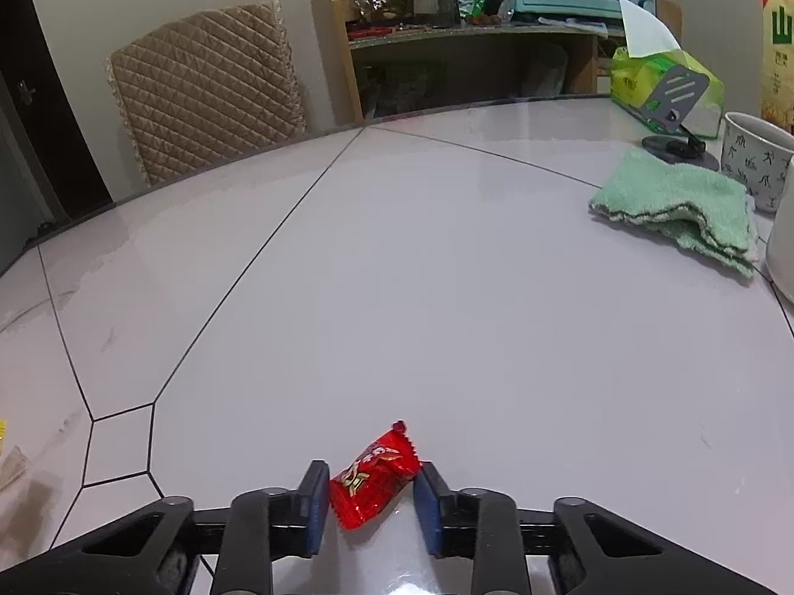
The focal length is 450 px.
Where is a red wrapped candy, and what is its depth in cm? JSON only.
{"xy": [374, 475], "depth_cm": 15.4}
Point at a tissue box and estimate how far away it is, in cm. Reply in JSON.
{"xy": [637, 73], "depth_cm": 37.1}
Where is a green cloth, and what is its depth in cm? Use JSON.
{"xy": [683, 207], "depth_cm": 22.7}
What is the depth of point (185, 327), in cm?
26.8
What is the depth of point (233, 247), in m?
0.32
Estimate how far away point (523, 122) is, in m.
0.42
